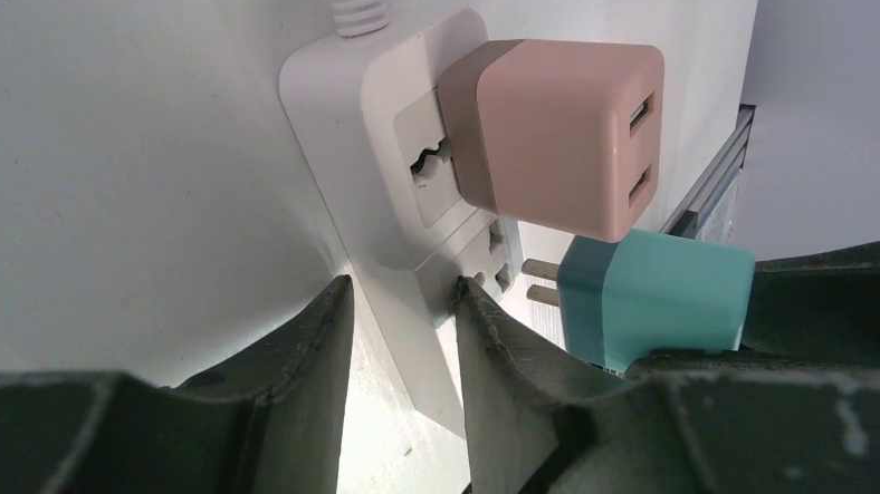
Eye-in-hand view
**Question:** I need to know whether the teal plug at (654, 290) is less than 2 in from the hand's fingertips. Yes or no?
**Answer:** No.

